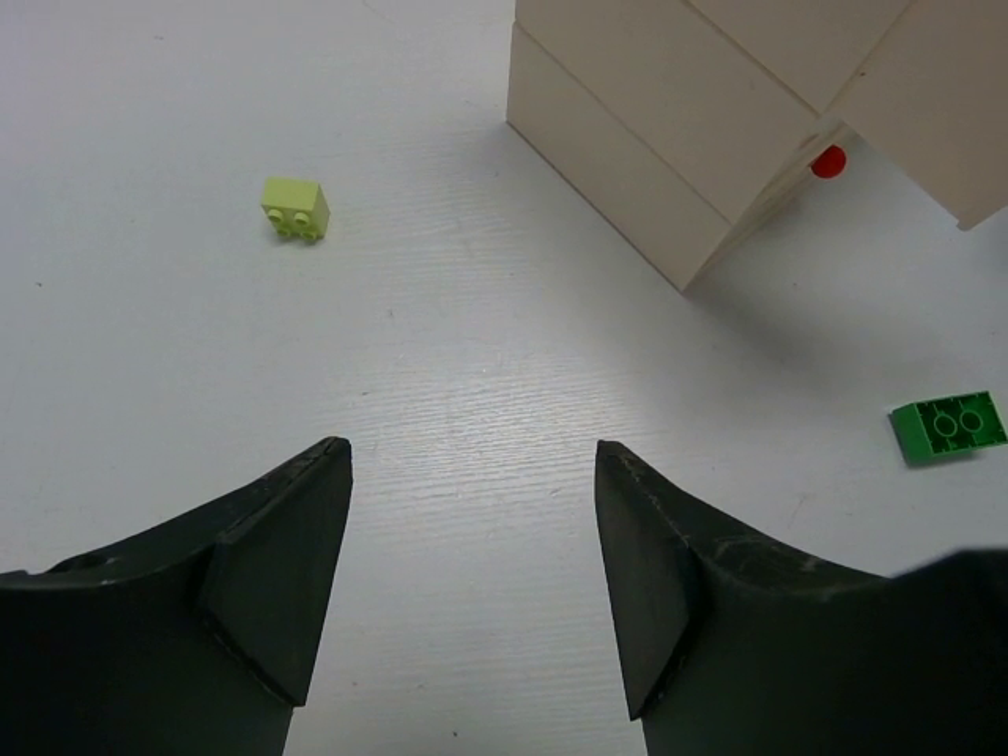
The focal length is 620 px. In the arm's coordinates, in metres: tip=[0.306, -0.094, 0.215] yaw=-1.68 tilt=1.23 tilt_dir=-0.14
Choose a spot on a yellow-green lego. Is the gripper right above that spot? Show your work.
Yellow-green lego: at (295, 208)
Spot straight below the gripper: (459, 538)
Error right in the picture ≈ -0.100 m
Error up in the picture ≈ 0.183 m
Picture right, in the arm's axes = (cos(yaw), sin(yaw)) = (cos(-1.68), sin(-1.68)) = (-0.109, -0.994)
Picture up, in the arm's axes = (-sin(yaw), cos(yaw)) = (0.994, -0.109)
Move = error right · picture right + error up · picture up = -0.100 · (-0.109, -0.994) + 0.183 · (0.994, -0.109) = (0.193, 0.079) m
Goal = tip + move = (0.306, -0.094) + (0.193, 0.079) = (0.499, -0.015) m
Length of the move = √(0.193² + 0.079²) = 0.209 m
Lined up (within 0.02 m)? 0.209 ≥ 0.02, so no
